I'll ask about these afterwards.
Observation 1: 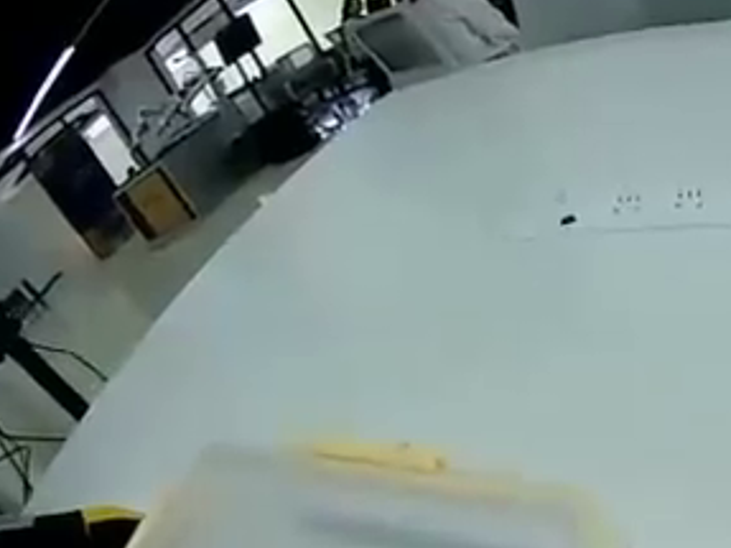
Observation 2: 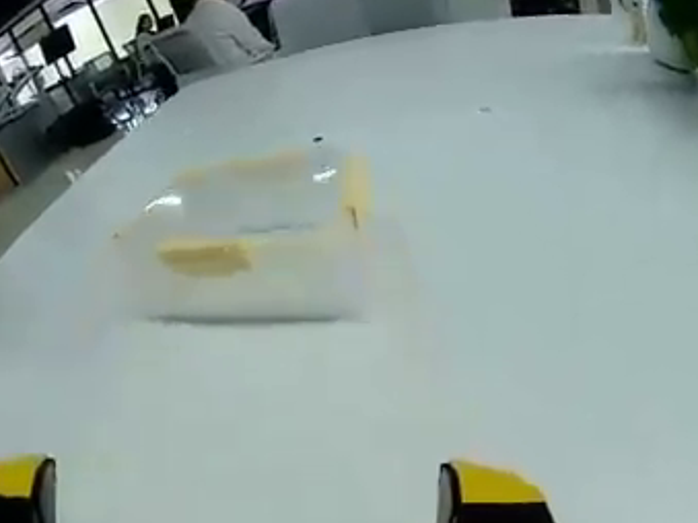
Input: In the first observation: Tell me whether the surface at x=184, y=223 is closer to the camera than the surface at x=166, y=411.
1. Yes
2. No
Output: 2
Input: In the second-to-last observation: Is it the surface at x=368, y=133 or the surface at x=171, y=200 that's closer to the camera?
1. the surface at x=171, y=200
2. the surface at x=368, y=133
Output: 2
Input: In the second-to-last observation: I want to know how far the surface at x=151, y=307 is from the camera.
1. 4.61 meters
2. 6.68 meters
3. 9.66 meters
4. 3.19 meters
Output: 4
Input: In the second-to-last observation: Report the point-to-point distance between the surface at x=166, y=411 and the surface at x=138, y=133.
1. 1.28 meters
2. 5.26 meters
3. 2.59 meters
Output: 2
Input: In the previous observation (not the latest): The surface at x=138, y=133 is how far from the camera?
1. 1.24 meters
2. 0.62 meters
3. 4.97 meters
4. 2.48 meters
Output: 3
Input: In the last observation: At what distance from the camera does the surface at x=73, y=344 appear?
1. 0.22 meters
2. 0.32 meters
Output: 2
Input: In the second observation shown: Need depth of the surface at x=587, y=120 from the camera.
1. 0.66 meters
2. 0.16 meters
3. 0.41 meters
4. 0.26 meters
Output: 3
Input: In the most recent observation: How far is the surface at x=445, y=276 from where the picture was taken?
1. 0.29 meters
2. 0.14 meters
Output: 1
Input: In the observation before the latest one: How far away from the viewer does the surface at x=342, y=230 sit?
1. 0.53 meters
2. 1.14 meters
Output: 1
